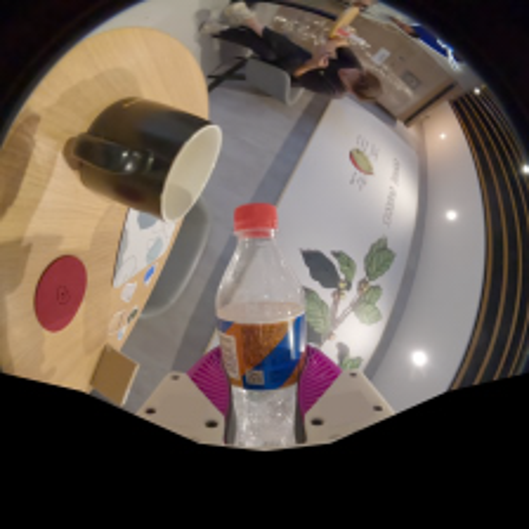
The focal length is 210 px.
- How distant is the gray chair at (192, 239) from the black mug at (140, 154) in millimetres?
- 987mm.
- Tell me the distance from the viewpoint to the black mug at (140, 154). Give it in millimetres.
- 103mm.
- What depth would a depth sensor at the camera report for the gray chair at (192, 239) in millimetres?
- 1042mm.
